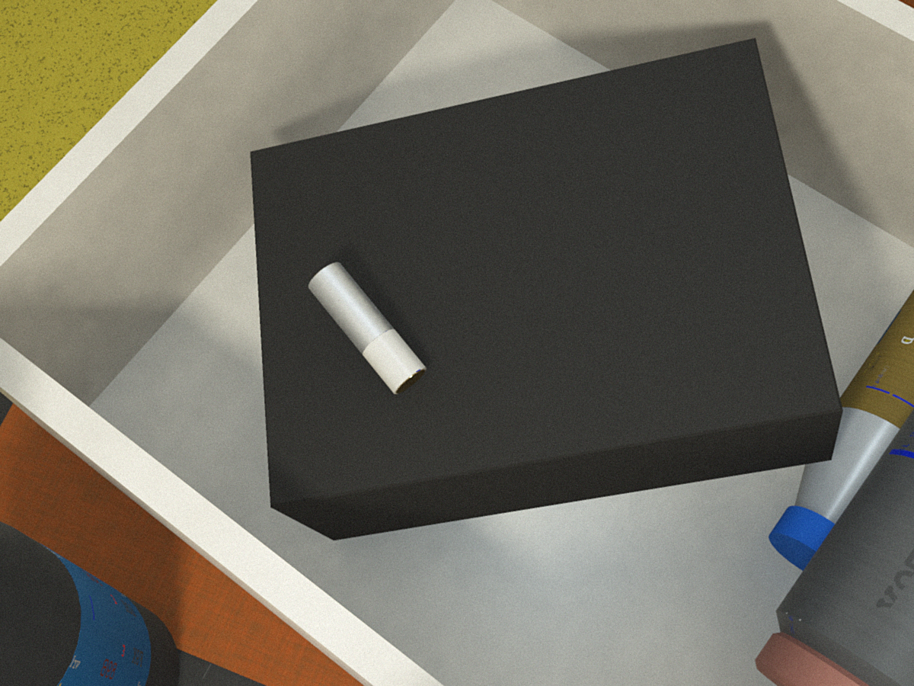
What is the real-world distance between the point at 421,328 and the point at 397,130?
0.270ft

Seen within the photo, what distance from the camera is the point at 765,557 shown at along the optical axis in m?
0.479

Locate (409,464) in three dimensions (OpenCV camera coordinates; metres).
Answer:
(-0.016, 0.042, 0.418)

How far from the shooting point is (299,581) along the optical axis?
1.202 ft

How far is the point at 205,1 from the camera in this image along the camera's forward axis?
1.624 meters

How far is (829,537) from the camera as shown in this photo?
0.413 metres

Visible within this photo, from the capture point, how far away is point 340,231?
1.491 ft

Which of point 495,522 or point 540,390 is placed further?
point 495,522

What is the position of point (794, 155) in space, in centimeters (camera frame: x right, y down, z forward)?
(14.7, -8.2, 52.8)

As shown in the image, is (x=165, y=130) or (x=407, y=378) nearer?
(x=407, y=378)

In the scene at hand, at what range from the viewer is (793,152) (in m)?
0.527

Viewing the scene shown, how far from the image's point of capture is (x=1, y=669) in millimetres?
333

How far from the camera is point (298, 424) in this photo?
0.433 m

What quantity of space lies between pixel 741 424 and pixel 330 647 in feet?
0.492

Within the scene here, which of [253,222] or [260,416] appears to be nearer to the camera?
[260,416]

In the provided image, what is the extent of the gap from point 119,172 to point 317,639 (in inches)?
7.40

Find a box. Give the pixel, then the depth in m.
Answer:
[542,300], 0.426 m

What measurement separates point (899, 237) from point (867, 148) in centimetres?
5.4
